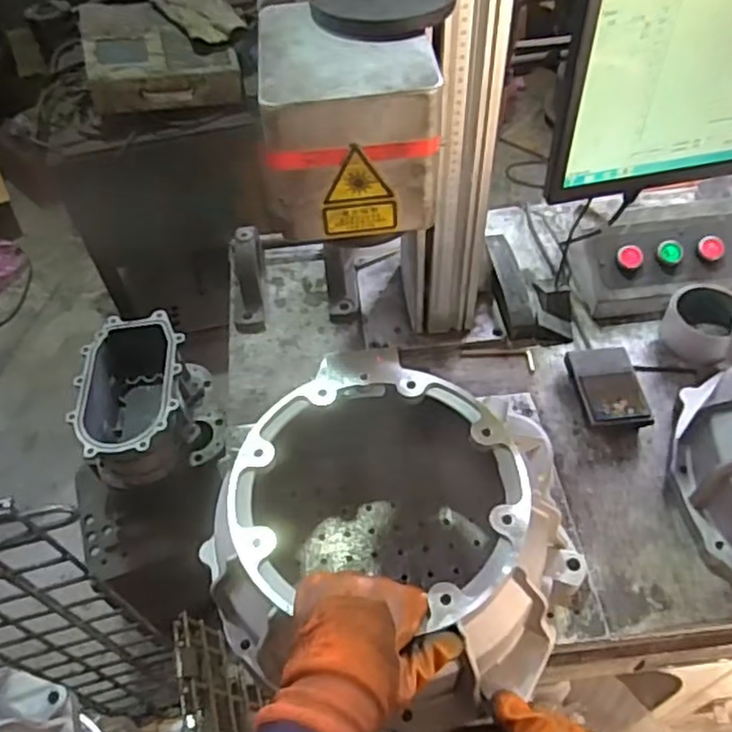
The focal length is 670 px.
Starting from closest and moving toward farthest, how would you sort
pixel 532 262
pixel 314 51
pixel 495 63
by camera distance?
pixel 314 51, pixel 495 63, pixel 532 262

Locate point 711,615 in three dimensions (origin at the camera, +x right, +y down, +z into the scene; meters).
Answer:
(0.312, 0.225, 0.614)

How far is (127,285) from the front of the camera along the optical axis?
1762 mm

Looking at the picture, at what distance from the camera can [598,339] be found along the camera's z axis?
2.705ft

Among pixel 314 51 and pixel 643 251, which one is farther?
pixel 643 251

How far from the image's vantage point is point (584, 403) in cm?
72.7

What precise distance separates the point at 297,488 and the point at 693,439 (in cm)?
40.2

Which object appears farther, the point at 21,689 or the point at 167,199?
the point at 167,199

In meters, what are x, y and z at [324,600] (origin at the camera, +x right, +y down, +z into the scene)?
(-0.029, 0.165, 0.470)

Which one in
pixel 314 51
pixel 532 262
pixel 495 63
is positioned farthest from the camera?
pixel 532 262

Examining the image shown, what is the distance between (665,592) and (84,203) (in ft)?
4.81

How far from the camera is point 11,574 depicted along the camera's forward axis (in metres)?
0.60

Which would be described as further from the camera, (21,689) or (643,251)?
(643,251)

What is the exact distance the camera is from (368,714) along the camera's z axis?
41.7 centimetres

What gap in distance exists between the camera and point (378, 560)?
649mm

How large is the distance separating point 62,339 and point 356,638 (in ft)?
5.68

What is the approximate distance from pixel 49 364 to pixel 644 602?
1.70 meters

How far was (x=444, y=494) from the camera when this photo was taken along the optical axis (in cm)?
69.3

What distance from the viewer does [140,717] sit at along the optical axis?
1.07 m

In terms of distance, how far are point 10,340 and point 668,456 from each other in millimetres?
1811

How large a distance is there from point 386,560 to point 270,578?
6.58 inches

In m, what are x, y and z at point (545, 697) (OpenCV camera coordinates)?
(0.281, 0.522, 1.061)

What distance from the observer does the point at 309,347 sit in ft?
2.73
